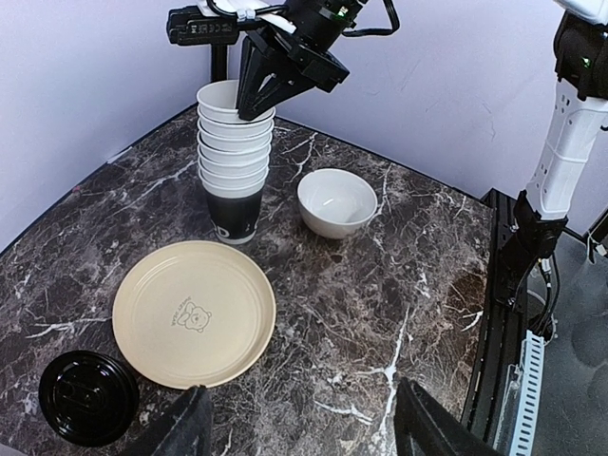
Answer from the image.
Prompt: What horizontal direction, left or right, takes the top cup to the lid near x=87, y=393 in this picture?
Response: Left.

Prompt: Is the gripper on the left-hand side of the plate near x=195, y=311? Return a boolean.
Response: False

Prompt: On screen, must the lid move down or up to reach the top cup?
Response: Up.

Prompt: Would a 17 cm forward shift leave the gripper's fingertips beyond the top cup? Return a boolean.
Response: False

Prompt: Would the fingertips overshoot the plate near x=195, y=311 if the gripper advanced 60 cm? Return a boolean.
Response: True

